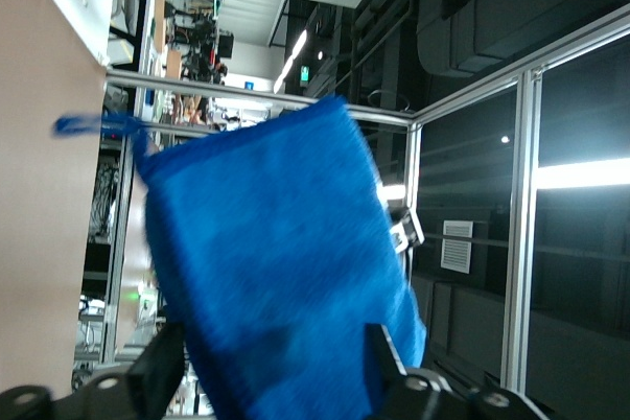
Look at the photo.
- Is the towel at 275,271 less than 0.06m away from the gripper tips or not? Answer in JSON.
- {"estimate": true}
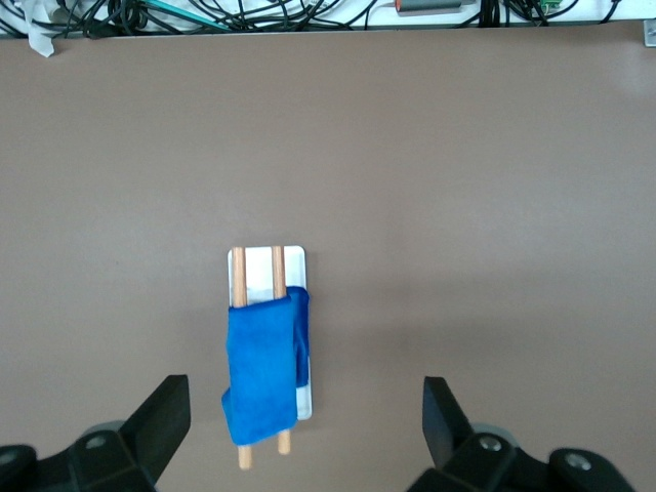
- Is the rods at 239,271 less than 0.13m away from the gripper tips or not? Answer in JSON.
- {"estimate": false}
